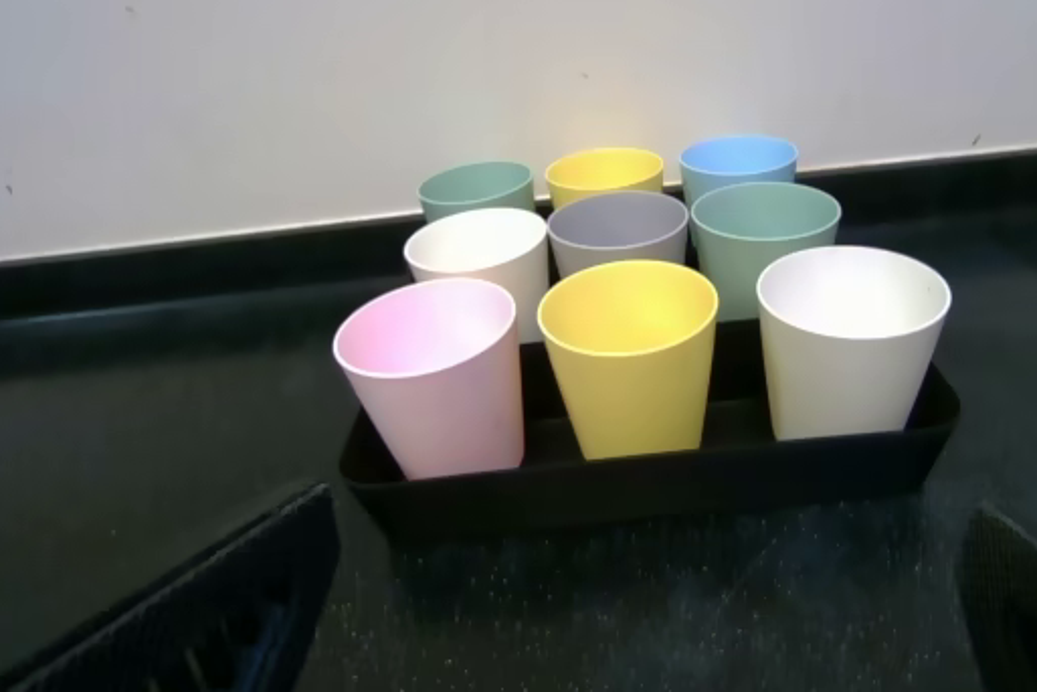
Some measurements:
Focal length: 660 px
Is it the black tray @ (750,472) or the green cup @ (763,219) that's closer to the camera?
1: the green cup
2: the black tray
2
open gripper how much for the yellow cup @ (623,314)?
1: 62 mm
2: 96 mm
1
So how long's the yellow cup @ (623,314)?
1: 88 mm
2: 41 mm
1
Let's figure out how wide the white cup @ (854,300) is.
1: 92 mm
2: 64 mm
2
